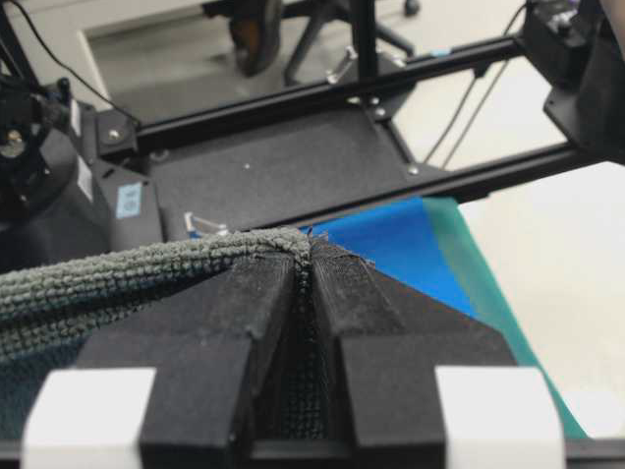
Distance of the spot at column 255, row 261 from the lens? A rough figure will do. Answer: The depth is 14 centimeters.
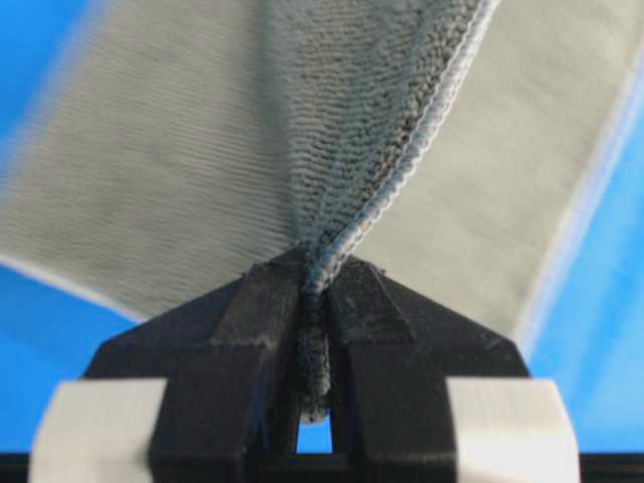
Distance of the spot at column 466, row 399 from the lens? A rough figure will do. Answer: The depth is 8 centimeters.
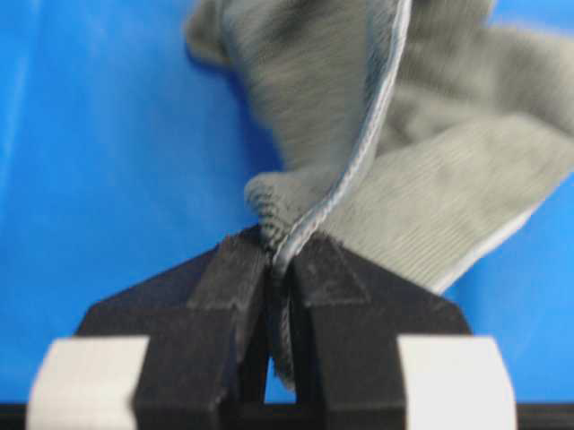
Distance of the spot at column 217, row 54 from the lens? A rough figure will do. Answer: The depth is 35 centimeters.
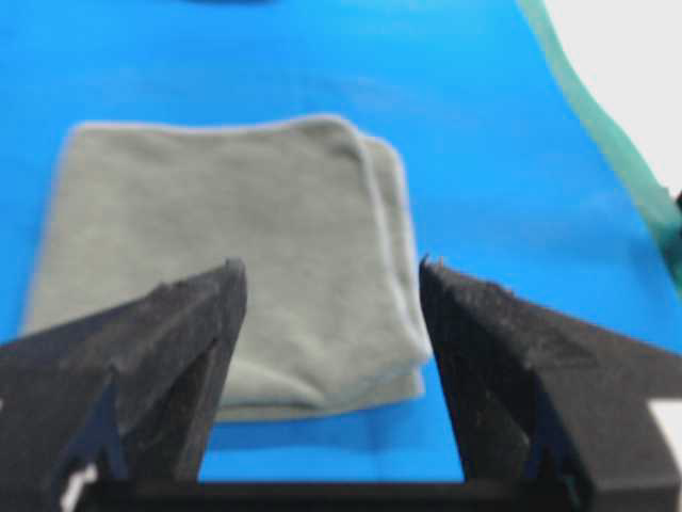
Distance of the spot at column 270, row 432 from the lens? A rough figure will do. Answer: The depth is 39 centimeters.
